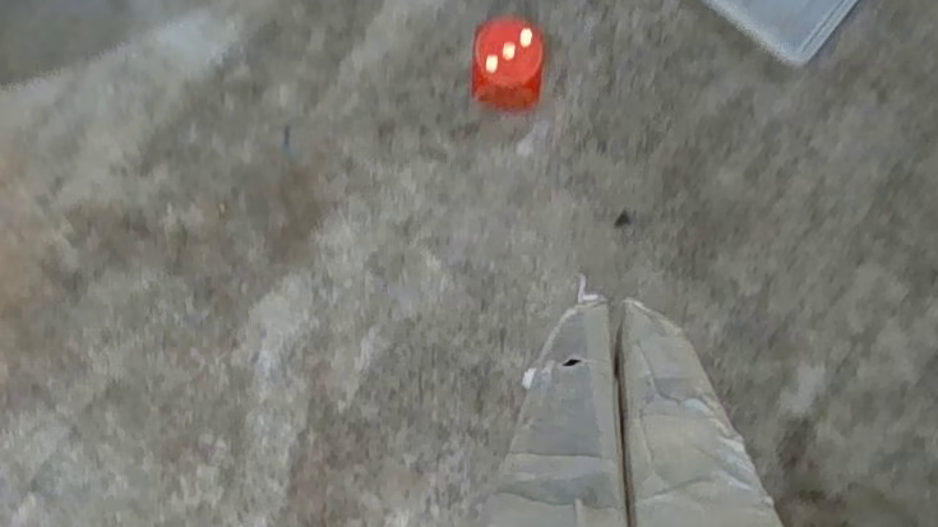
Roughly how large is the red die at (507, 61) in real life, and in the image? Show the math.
Real size ~ 6.1 cm
Opposite edges: (505, 110), (510, 17)
Size in the image = sqrt((510 - 505)**2 + (110 - 17)**2) = 93 px
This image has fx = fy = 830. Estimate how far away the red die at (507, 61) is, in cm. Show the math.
Distance from the camera = focal length * real size / size in the image = 830 * 6.1 / 93 = 54.4 cm
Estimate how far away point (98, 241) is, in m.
0.59
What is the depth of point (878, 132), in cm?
61.4
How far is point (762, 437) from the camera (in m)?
0.59
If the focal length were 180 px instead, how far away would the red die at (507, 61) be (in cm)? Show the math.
Distance from the camera = focal length * real size / size in the image = 180 * 6.1 / 93 = 11.8 cm
